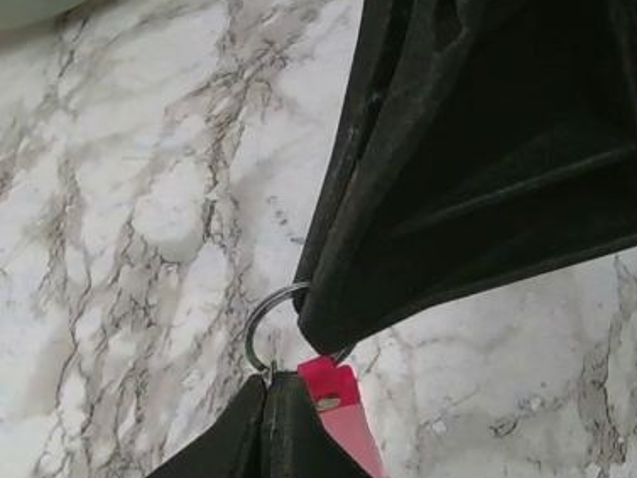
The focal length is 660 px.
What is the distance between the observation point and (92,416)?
319mm

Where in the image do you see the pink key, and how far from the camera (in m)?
[342, 401], 0.174 m

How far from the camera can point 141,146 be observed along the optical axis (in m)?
0.436

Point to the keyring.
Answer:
(250, 333)

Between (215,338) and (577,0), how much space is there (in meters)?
0.263

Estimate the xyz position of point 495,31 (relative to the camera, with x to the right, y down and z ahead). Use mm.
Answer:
(30, -35, 117)

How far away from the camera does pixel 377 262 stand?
0.470ft

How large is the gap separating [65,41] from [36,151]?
118 mm

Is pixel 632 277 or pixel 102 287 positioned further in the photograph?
pixel 102 287

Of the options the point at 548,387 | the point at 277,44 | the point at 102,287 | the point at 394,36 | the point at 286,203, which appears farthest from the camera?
the point at 277,44

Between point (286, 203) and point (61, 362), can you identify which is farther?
point (286, 203)

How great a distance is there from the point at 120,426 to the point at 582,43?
0.893 feet

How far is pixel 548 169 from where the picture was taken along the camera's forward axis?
0.421 ft

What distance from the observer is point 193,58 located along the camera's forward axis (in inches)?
19.20

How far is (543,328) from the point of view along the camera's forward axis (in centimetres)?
32.4

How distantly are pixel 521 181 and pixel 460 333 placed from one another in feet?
0.680

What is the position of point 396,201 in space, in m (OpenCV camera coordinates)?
(0.015, -0.007, 0.134)

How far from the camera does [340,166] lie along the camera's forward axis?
0.141 m

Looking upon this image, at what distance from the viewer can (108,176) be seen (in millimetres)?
423
